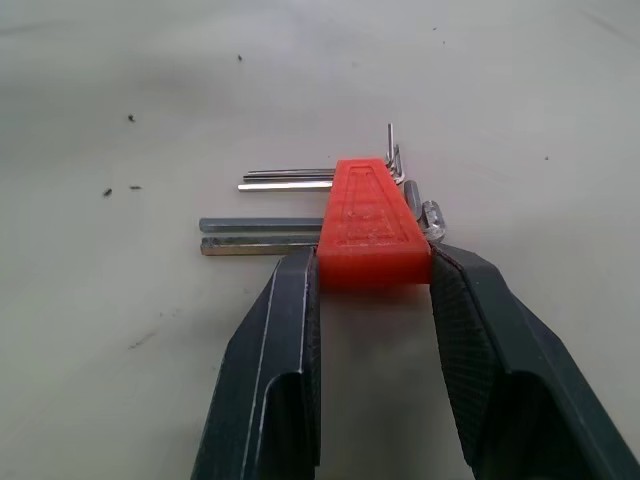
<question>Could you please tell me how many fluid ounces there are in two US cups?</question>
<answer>There are 16 US fluid ounces in two US cups.</answer>
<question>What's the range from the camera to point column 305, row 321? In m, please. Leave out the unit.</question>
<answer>0.067</answer>
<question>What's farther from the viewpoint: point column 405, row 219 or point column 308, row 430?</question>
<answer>point column 405, row 219</answer>
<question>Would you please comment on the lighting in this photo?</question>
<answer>The lighting is soft and fairly even, with only faint shadows on the surface.</answer>
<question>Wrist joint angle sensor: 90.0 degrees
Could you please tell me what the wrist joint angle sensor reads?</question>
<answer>The wrist joint angle sensor reads 90.0 degrees.</answer>
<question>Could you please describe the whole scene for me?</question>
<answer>Two dark gripper jaws reach in from the bottom of the view, on either side of an orange-red plastic holder. The holder carries several bent metal hex keys of different thicknesses. They are above a pale, plain surface with a few small dark specks scattered on it.</answer>
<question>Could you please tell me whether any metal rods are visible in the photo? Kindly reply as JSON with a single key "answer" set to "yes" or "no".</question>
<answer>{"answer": "yes"}</answer>
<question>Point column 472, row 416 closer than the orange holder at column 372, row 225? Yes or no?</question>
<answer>Yes</answer>
